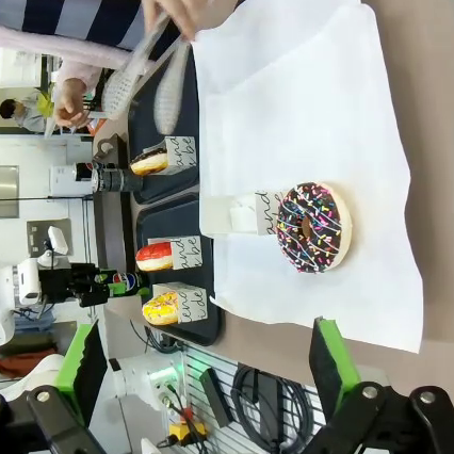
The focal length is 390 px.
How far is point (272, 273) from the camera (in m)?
0.466
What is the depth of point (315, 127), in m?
0.394
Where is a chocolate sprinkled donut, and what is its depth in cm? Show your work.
Location: (312, 226)
Endpoints: (312, 182), (312, 272)
Size in the image = 272 - 182 = 90 px
Physical size ≈ 9.1 cm
Depth = focal length × physical size / size in the image = 390 × 9.1 / 90 = 39.4 cm
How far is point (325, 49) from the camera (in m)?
0.372
